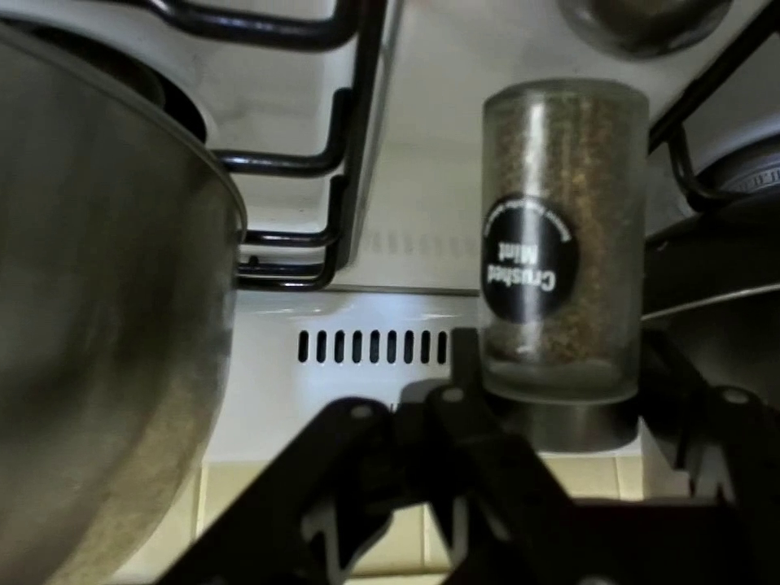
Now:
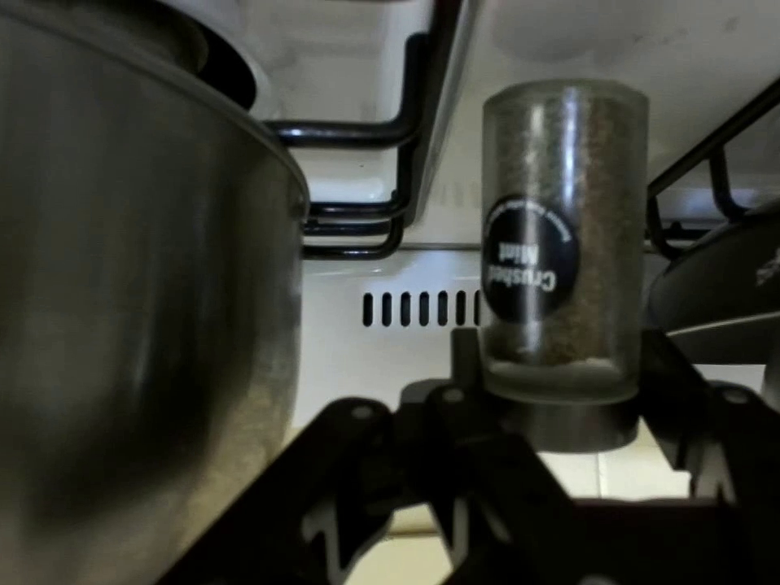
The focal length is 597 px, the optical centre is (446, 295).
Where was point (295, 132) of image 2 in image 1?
[236, 160]
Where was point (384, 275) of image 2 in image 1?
[320, 315]
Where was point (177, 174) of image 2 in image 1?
[132, 179]
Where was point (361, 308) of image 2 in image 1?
[296, 345]
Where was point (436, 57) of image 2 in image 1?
[358, 108]
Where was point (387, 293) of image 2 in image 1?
[322, 331]
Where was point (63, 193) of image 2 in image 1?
[37, 183]
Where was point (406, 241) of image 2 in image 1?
[339, 281]
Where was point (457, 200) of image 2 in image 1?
[391, 247]
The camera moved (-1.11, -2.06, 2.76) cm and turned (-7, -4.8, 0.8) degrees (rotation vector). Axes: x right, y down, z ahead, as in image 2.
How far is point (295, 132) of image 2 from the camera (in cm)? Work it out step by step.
Match in image 1: (236, 160)
Lens distortion: small
Without the rotation = (236, 160) rotated by (7, 4.8, -0.8) degrees = (282, 88)
Disparity in y = 88 - 132 = -44 px
Pixels from centre = 88 - 295 = -207 px
Depth = (focal length × move down - pixels from centre × move ahead) / disparity = (597 × (-2.06) - (-207) × 2.76) / (-44) = (-1229.82 - (-571.32)) / (-44) = -658.5 / (-44) = 15.0 cm
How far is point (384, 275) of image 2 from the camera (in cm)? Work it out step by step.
Match in image 1: (320, 315)
Lens distortion: small
Without the rotation = (320, 315) rotated by (7, 4.8, -0.8) degrees = (371, 244)
Disparity in y = 244 - 275 = -31 px
Pixels from centre = 244 - 295 = -51 px
Depth = (focal length × move down - pixels from centre × move ahead) / disparity = (597 × (-2.06) - (-51) × 2.76) / (-31) = (-1229.82 - (-140.76)) / (-31) = -1089.06 / (-31) = 35.1 cm
